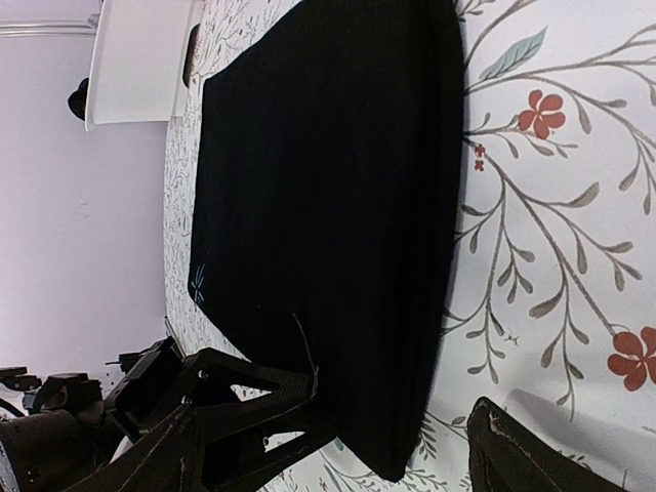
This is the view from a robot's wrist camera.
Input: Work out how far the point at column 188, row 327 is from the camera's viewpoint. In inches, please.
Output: About 21.4 in
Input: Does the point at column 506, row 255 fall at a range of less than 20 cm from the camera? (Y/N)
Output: Y
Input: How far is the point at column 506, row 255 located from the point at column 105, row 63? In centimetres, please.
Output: About 57.6 cm
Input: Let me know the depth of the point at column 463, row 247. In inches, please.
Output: About 4.5 in
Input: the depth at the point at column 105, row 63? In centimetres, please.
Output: About 40.8 cm
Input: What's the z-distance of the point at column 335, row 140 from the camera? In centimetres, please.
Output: About 14.9 cm
